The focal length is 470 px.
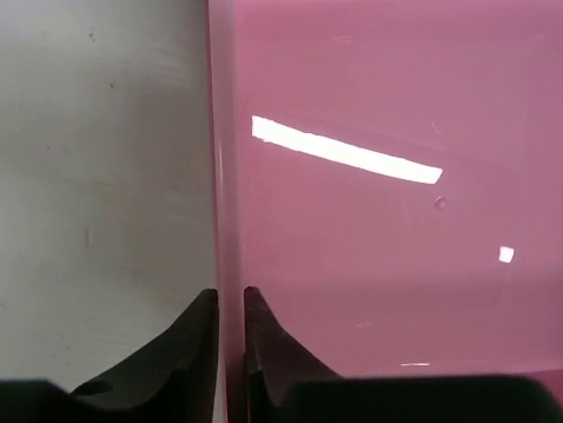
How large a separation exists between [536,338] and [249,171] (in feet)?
0.445

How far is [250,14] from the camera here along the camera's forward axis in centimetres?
15.7

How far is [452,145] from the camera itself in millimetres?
176

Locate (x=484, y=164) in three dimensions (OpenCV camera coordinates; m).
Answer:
(0.075, -0.017, 0.179)

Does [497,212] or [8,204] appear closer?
[8,204]

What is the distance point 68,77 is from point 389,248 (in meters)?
0.127

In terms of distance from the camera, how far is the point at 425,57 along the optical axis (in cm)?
17.0

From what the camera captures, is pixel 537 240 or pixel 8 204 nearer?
pixel 8 204

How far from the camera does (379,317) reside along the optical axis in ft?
0.590

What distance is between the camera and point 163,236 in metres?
0.164

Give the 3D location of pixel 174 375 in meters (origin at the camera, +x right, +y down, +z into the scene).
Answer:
(-0.018, 0.028, 0.078)

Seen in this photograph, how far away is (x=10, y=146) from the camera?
0.490ft

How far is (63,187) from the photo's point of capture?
15.5 centimetres

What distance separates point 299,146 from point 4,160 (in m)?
0.100

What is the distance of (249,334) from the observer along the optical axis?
10.1cm

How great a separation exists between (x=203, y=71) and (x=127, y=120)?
3.0 centimetres

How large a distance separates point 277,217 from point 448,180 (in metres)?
0.065

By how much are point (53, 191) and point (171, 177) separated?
1.59 inches

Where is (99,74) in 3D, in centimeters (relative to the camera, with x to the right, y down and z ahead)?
(-6.0, -4.5, 15.2)

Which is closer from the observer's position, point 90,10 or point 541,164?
point 90,10

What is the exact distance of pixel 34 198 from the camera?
153 millimetres
